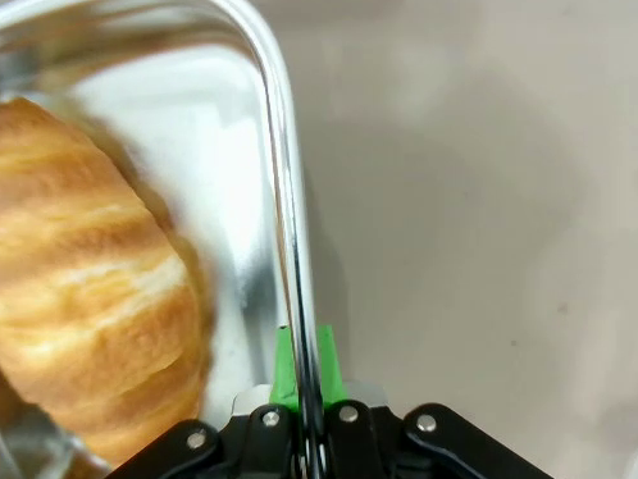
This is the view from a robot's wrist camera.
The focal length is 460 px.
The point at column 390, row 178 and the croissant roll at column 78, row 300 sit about 121 millimeters from each other.
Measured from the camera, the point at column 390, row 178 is 174 millimeters away.
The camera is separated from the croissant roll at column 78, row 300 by 143 millimeters.
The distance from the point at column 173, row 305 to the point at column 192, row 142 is 58 millimeters.
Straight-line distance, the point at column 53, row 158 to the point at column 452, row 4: 152 millimeters.
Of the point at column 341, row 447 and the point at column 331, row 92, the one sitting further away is the point at column 331, row 92.
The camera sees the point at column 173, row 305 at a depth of 158 millimeters.
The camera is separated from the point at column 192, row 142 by 161 millimeters.
